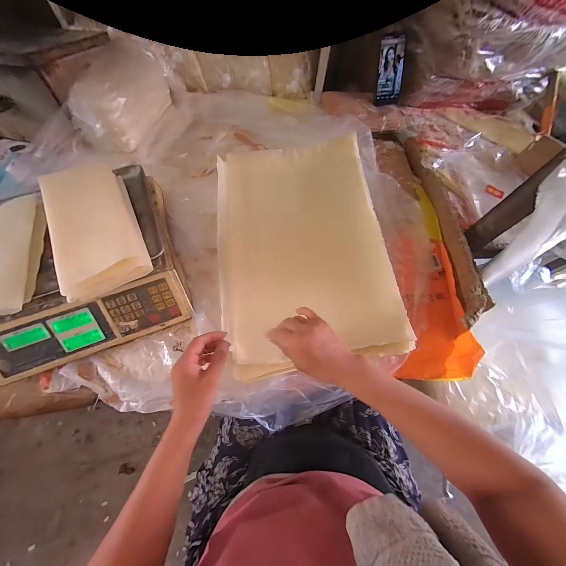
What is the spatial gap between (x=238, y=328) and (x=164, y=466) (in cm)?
21.7

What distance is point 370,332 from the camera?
444 millimetres

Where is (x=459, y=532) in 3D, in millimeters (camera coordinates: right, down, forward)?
(141, 199, 190)

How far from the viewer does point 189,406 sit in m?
0.289

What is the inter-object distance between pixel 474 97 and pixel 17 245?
1153mm

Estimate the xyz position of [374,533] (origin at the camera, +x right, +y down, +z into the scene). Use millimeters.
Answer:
(76, 209, 198)

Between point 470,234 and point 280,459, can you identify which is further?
point 470,234

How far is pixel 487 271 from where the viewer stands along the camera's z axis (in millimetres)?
429

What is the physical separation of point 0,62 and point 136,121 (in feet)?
0.837

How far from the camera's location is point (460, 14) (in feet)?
1.775

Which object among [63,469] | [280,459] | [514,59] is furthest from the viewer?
[63,469]

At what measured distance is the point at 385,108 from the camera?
2.259ft

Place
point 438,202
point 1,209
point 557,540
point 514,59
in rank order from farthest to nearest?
point 514,59, point 438,202, point 1,209, point 557,540

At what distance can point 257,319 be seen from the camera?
464 millimetres

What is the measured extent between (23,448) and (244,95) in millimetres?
1307

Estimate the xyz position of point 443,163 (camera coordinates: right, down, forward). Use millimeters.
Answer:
(404, -301, 598)

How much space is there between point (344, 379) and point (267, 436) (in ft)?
0.754

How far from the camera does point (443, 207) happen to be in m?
0.526

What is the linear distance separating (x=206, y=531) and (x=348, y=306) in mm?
431

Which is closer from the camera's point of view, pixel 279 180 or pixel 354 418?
pixel 354 418

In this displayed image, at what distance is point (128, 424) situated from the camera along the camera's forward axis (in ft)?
2.644

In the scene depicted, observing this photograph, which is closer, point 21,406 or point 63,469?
point 21,406

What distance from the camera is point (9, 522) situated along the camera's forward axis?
26.49 inches
